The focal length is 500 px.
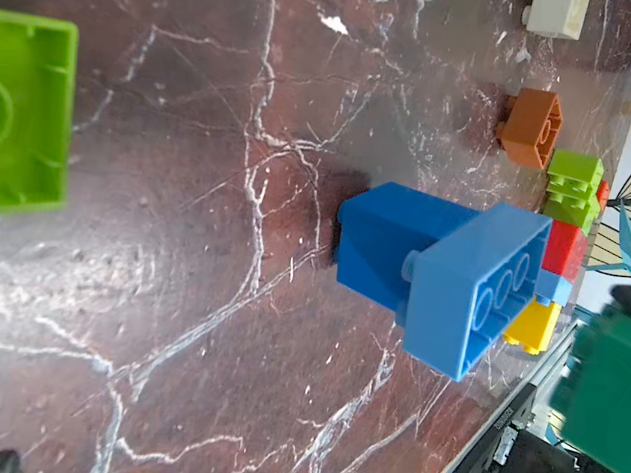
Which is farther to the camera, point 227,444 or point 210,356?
point 227,444

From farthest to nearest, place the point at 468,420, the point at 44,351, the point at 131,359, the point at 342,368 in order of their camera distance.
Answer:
the point at 468,420 > the point at 342,368 > the point at 131,359 > the point at 44,351

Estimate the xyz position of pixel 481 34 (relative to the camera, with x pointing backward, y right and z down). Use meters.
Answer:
(-0.243, 0.079, -0.092)

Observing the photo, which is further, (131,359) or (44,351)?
(131,359)

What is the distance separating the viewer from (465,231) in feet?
0.563

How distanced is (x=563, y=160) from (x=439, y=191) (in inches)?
7.91

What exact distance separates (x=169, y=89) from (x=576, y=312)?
78.6 cm

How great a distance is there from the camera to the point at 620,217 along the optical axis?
72.5cm

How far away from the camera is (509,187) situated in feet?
1.146

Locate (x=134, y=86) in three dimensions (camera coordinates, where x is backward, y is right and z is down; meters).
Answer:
(-0.109, -0.042, -0.032)

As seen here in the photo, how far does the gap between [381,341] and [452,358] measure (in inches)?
4.19

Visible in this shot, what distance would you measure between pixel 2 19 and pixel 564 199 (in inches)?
16.77

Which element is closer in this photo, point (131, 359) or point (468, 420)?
point (131, 359)

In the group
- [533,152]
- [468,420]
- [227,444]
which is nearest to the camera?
[227,444]

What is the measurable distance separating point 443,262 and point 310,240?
5.1 cm

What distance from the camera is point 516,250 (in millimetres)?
163

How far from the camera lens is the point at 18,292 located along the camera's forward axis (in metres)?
0.104

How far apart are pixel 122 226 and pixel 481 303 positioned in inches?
4.21

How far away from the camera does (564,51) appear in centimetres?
35.3

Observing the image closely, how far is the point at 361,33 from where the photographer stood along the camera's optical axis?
6.66 inches

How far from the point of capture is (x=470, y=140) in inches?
10.72

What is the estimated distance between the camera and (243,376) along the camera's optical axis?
17.8 cm

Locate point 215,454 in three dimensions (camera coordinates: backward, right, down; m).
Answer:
(-0.181, -0.036, 0.070)
